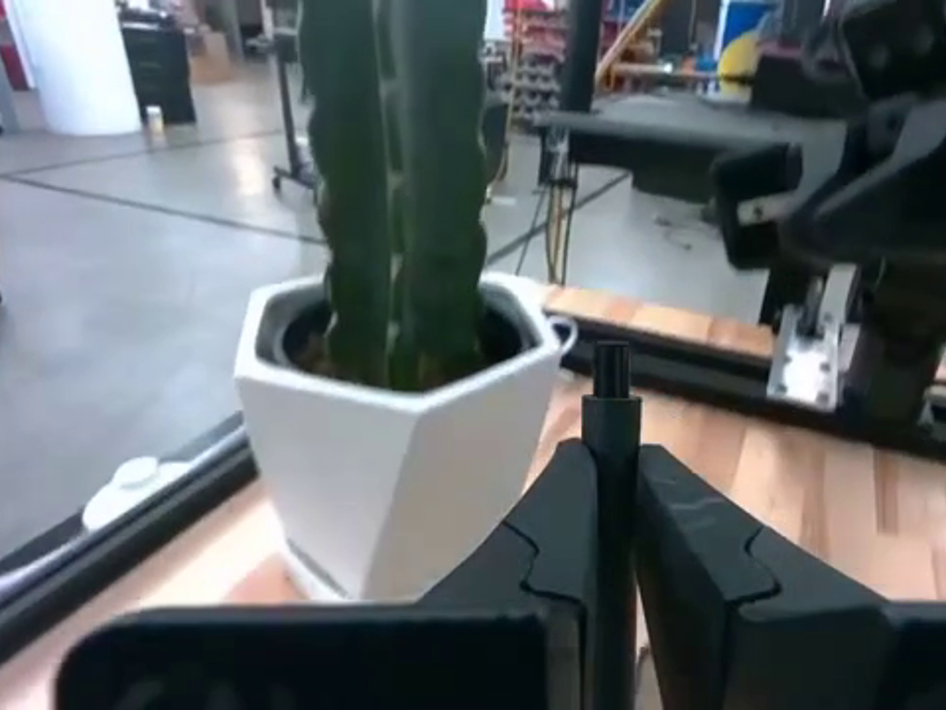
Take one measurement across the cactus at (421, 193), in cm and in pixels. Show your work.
Actual span ≈ 6.1 cm
Edges: (319, 195), (483, 193)
Apparent span = √((483 - 319)² + (195 - 193)²) = 164 px
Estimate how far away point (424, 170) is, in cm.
23.3
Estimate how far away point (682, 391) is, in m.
0.499
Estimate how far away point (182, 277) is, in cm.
286.7
